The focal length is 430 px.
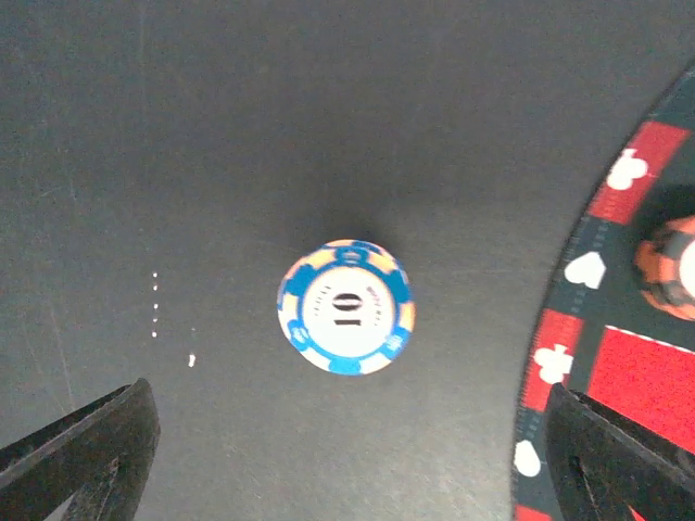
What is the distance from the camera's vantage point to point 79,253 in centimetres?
19.1

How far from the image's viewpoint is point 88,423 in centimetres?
7.2

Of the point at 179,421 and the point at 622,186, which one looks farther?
the point at 179,421

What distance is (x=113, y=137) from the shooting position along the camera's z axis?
7.36 inches

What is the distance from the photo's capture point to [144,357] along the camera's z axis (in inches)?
7.52

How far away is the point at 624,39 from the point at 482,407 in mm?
160

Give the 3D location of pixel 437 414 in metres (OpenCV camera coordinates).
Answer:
(0.038, 0.065, 0.182)

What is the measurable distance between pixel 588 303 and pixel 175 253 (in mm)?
176

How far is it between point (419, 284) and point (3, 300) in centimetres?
19.0

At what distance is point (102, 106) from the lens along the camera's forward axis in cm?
18.7

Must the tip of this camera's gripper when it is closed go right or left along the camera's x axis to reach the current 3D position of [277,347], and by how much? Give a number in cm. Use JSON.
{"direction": "left", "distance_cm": 3.2}

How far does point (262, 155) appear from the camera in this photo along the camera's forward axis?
0.182 metres

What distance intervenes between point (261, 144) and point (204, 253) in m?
0.053

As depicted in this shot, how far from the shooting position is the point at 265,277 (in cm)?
18.5

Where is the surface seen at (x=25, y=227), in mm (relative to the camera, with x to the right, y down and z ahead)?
(-148, -16, 192)

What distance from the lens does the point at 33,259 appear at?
0.193m

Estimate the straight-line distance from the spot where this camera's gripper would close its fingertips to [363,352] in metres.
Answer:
0.037

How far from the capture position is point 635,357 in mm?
173

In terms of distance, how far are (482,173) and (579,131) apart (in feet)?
0.137

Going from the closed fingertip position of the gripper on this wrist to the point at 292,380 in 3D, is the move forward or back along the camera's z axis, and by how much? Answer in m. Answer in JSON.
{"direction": "forward", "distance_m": 0.091}

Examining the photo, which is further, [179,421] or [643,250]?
[179,421]

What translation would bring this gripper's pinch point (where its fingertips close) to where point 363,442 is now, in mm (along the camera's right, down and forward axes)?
(6, 45, 90)

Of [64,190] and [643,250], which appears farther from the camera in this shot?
[64,190]

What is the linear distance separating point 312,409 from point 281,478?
3.5 cm

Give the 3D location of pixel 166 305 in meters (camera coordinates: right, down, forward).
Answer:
(-0.081, 0.019, 0.189)
